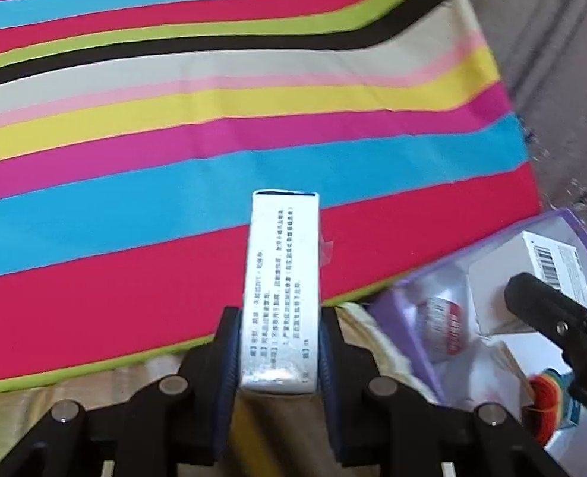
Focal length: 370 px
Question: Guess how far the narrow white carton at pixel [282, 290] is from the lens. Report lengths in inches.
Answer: approx. 4.5 in

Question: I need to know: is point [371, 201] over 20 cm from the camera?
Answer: yep

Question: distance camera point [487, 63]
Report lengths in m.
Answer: approx. 0.371 m

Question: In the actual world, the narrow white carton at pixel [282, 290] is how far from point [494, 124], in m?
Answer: approx. 0.402 m

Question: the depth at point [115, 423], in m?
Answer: approx. 0.067 m

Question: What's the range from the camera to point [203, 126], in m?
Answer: approx. 0.281 m

